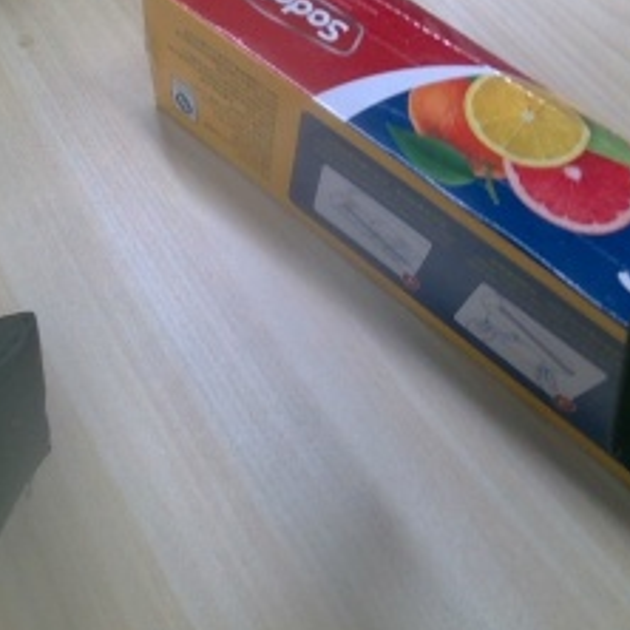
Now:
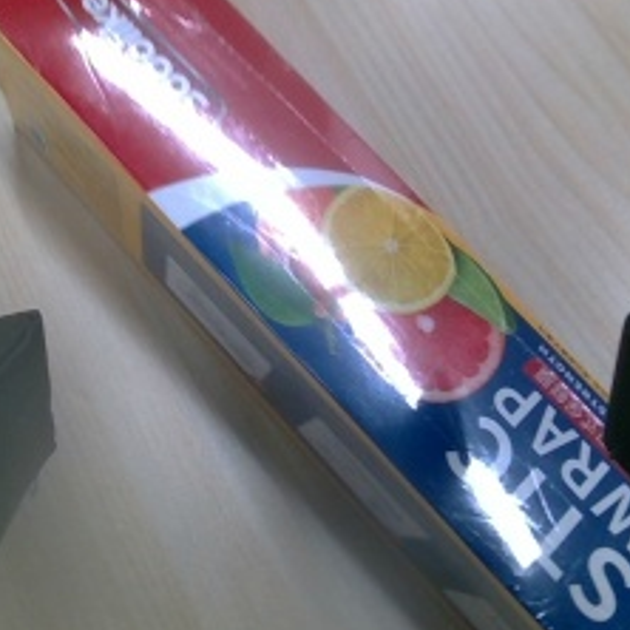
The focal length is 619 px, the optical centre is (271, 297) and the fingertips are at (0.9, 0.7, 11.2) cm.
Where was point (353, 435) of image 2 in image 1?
[524, 277]
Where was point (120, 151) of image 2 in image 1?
[283, 72]
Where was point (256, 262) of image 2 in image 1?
[416, 139]
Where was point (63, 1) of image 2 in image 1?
out of view
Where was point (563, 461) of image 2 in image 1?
out of view
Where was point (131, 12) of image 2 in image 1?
out of view
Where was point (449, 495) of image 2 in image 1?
[627, 307]
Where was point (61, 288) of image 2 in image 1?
[218, 232]
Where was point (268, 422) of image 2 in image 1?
[424, 327]
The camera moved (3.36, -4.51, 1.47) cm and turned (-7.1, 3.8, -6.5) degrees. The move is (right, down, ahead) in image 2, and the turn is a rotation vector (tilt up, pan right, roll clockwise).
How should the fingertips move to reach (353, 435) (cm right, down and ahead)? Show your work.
Match in image 1: (524, 277)
Lens distortion: small
Without the rotation = (524, 277) rotated by (7.1, -3.8, 6.5) degrees = (484, 227)
Parallax in y = 227 - 435 = -208 px
Pixels from centre = 227 - 297 = -70 px
Depth = (focal length × move down - pixels from centre × move ahead) / parallax = (619 × (-4.51) - (-70) × 1.47) / (-208) = (-2791.69 - (-102.9)) / (-208) = -2688.79 / (-208) = 12.9 cm
Right of the camera = (x - centre x) × depth / focal length = (353 - 271) × 12.9 / 619 = 1.7 cm
Down from the camera = (y - centre y) × depth / focal length = (435 - 297) × 12.9 / 619 = 2.9 cm
From the fingertips = (right, down, depth) - fingertips = (1.7, 2.9, 12.9) - (0.9, 0.7, 11.2) = (0.8, 2.2, 1.7) cm
If I closed now, would that point be between the fingertips? no
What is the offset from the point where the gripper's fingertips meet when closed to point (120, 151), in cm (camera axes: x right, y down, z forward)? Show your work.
Match in image 1: (283, 72)
Lens distortion: small
Without the rotation = (283, 72) rotated by (7.1, -3.8, 6.5) degrees = (273, -19)
Parallax in y = -19 - 151 = -170 px
Pixels from centre = -19 - 297 = -316 px
Depth = (focal length × move down - pixels from centre × move ahead) / parallax = (619 × (-4.51) - (-316) × 1.47) / (-170) = (-2791.69 - (-464.52)) / (-170) = -2327.17 / (-170) = 13.7 cm
Right of the camera = (x - centre x) × depth / focal length = (120 - 271) × 13.7 / 619 = -3.3 cm
Down from the camera = (y - centre y) × depth / focal length = (151 - 297) × 13.7 / 619 = -3.2 cm
From the fingertips = (right, down, depth) - fingertips = (-3.3, -3.2, 13.7) - (0.9, 0.7, 11.2) = (-4.2, -3.9, 2.5) cm
If I closed now, would that point be between the fingertips? no
